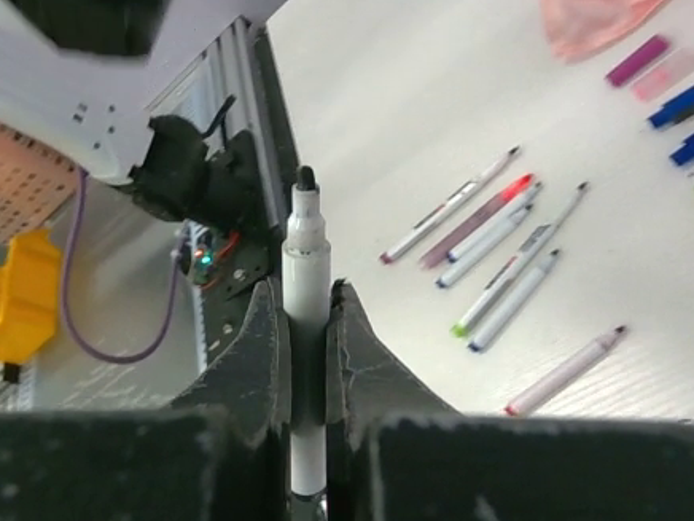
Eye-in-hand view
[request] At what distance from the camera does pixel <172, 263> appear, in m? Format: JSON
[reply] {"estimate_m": 0.703}
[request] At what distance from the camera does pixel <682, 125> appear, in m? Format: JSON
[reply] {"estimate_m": 0.388}
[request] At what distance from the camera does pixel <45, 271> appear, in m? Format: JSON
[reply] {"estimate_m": 0.866}
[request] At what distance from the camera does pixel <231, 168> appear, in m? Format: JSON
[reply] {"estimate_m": 0.674}
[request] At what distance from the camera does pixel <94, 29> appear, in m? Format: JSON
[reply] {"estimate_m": 0.247}
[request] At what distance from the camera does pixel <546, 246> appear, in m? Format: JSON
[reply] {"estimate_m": 0.421}
